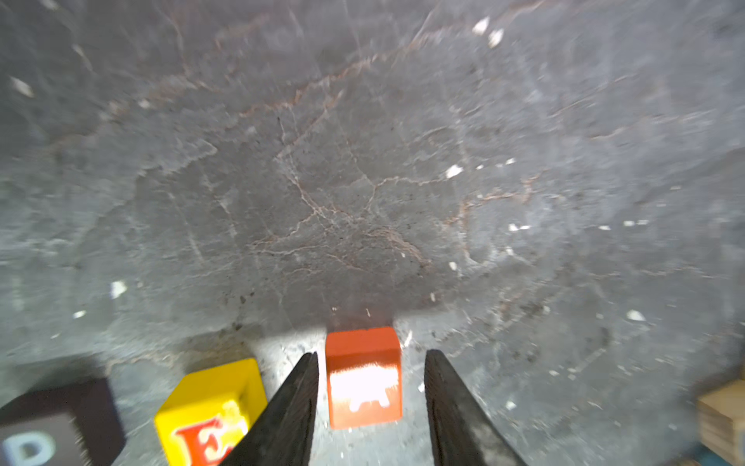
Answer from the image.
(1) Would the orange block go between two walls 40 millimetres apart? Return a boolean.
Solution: True
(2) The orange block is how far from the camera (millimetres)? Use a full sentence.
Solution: The distance between the camera and the orange block comes out to 100 millimetres.
